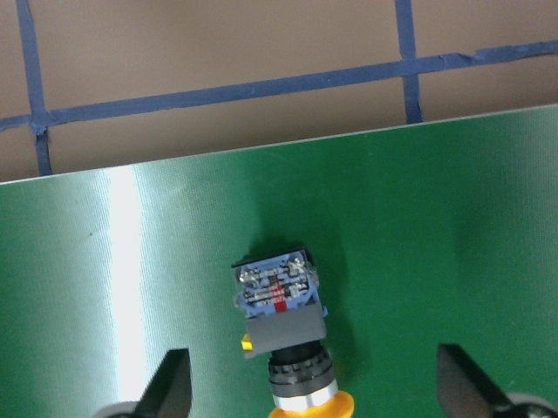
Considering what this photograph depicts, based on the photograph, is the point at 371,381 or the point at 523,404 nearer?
the point at 523,404

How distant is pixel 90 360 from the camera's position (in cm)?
20.8

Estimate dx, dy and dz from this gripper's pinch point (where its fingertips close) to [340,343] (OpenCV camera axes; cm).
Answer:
(1.8, 0.9, 4.1)

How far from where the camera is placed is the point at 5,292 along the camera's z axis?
208 mm

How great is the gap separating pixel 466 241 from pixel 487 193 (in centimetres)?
2.5

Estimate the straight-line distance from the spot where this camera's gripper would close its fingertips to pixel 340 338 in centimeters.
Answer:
4.5

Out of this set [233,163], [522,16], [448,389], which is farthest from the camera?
[522,16]

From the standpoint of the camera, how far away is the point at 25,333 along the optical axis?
209mm

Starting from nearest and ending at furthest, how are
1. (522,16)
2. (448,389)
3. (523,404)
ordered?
(523,404)
(448,389)
(522,16)

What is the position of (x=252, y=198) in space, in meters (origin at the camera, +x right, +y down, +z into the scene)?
(-0.014, -0.005, 0.199)

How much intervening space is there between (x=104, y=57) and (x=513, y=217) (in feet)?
0.846

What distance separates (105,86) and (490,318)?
0.264m

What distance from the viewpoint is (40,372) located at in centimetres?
20.9

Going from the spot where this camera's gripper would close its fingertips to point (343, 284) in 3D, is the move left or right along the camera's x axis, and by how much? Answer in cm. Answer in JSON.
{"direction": "right", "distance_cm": 1.9}

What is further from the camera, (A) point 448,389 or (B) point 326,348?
(B) point 326,348

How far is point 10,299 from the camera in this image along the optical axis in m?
0.209

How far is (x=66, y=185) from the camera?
0.202m

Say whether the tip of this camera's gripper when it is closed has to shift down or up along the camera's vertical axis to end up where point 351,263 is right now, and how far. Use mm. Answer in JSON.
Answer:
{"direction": "up", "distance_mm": 31}

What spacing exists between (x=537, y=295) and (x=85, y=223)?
0.225 m

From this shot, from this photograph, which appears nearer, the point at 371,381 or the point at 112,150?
the point at 371,381

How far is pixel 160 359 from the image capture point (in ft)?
0.675

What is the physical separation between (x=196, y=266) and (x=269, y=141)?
0.100m

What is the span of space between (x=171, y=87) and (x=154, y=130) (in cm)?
3.0

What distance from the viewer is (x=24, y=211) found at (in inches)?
8.04

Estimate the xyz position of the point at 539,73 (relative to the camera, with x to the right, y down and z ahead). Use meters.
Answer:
(0.162, -0.085, 0.253)

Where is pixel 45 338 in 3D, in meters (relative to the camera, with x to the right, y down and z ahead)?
(-0.121, 0.067, 0.208)

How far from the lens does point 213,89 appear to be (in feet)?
0.859
